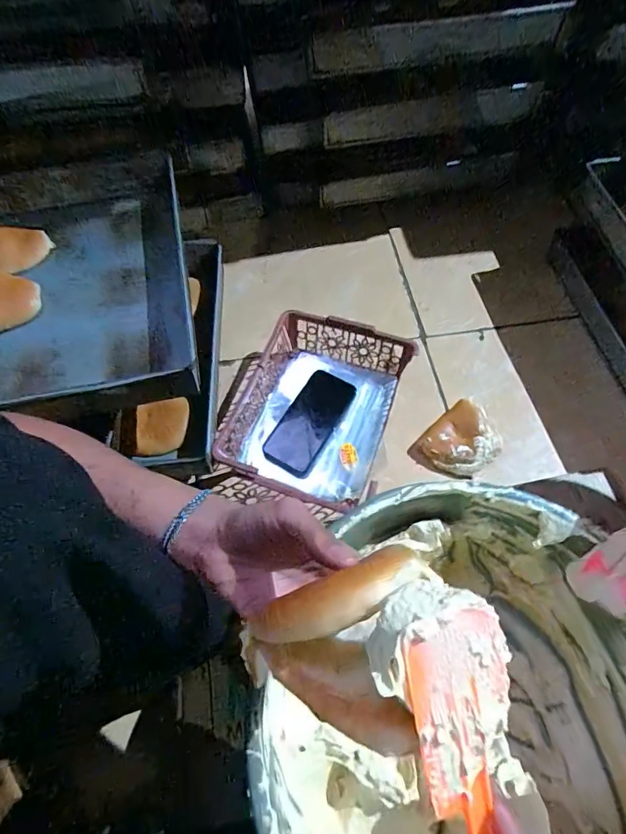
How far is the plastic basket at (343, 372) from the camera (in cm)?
67.4
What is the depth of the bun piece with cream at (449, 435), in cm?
66.1
